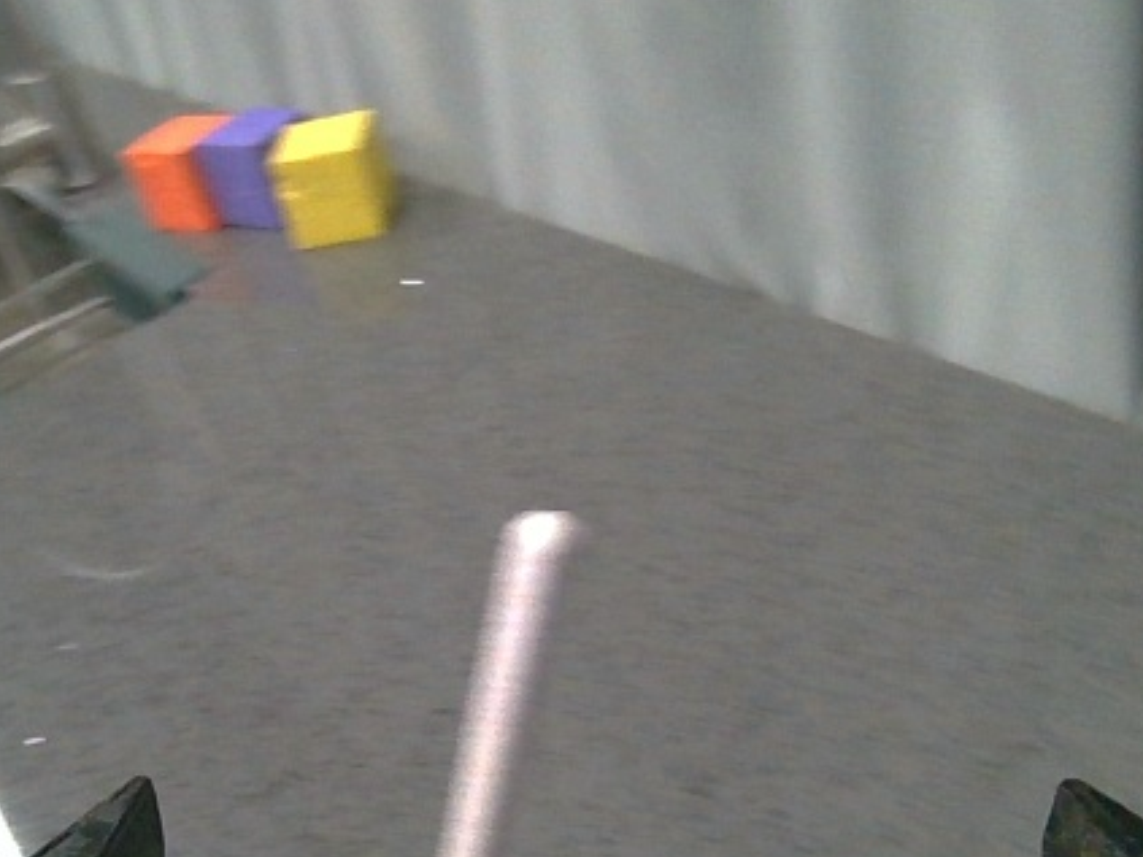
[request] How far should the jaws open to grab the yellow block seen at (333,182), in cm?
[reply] Around 7.8 cm.
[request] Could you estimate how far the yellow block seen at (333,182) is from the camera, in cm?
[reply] Around 68.0 cm.
